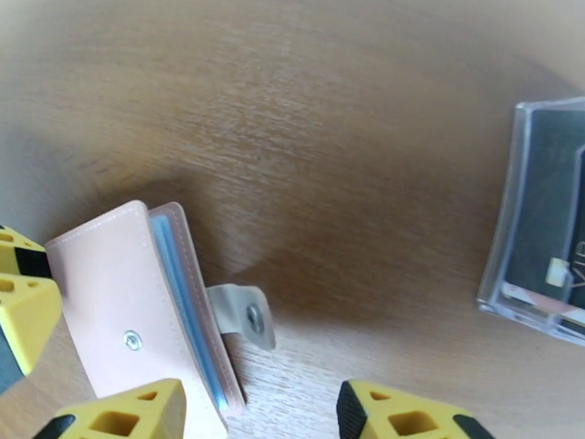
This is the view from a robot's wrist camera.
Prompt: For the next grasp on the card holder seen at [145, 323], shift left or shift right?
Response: Left.

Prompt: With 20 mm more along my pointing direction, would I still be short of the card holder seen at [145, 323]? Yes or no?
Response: Yes.

